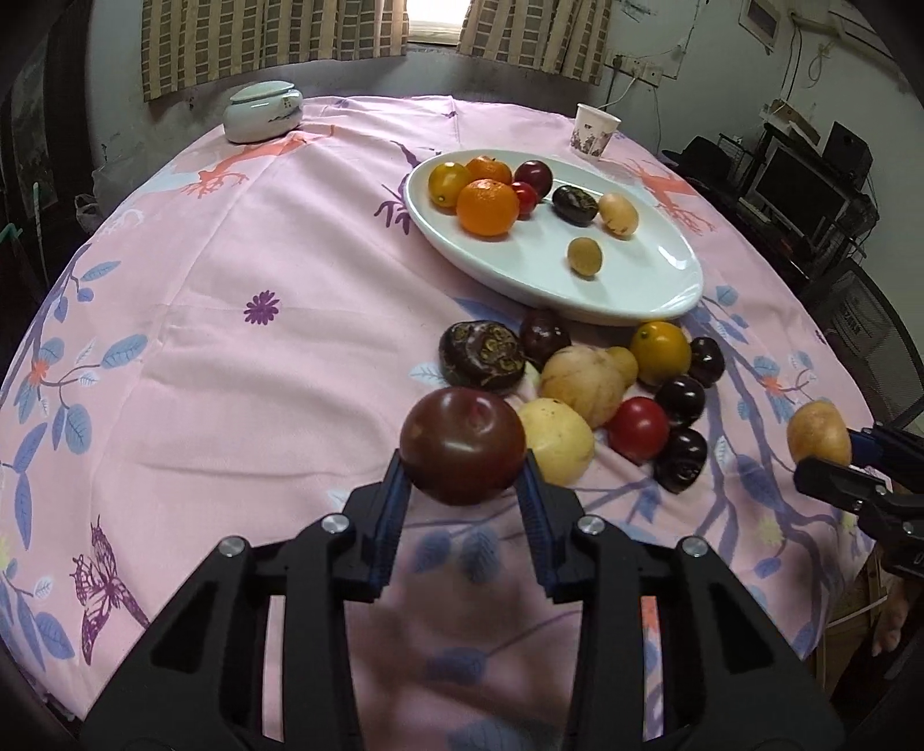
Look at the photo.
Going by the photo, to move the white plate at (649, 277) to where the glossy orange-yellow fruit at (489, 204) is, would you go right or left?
left
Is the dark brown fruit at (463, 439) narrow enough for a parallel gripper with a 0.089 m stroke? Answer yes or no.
Yes
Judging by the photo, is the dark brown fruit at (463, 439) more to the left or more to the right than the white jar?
right
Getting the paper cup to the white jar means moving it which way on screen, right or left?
left
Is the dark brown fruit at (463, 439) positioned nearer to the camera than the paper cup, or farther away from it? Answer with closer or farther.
closer
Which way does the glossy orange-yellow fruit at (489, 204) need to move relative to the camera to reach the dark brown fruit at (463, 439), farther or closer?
closer
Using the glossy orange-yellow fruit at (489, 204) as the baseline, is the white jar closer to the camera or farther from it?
farther
